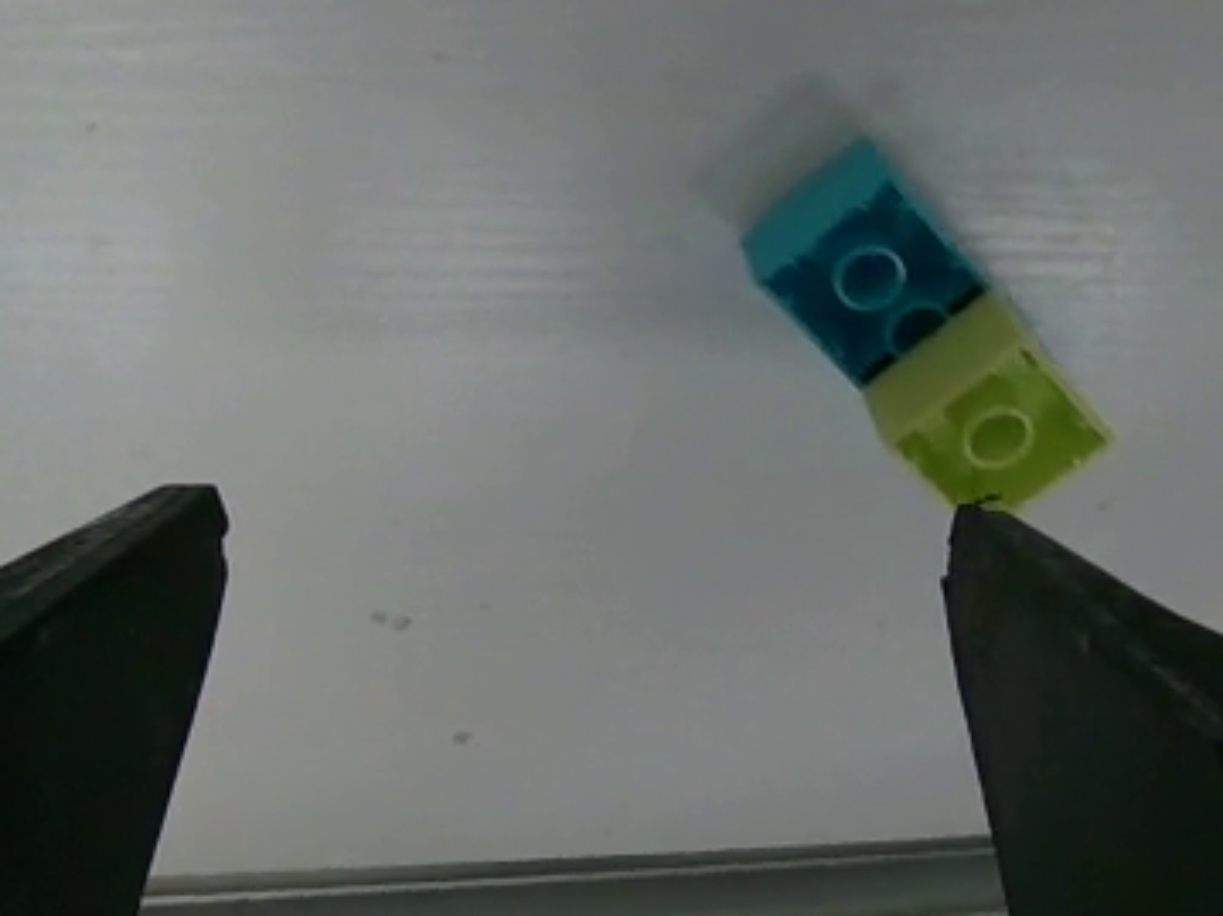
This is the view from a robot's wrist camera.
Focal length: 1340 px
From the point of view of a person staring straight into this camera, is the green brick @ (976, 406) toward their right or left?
Left
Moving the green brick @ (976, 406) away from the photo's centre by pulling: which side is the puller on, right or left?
Right
